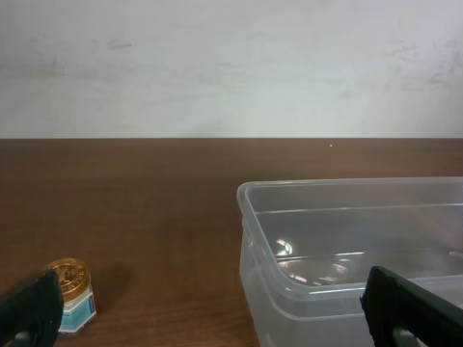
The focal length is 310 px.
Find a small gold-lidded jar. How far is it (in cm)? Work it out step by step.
Pixel: (70, 268)
Endpoints: (66, 259), (79, 329)
Apparent size = √((79 - 66)² + (329 - 259)²) = 71 px
Real size ≈ 6.0 cm
Depth = focal length × real size / apparent size = 310 × 6.0 / 71 = 26.2 cm
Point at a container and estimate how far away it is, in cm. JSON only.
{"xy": [329, 227], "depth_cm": 33.2}
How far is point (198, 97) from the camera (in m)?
0.597
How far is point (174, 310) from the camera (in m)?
0.284
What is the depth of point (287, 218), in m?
0.314
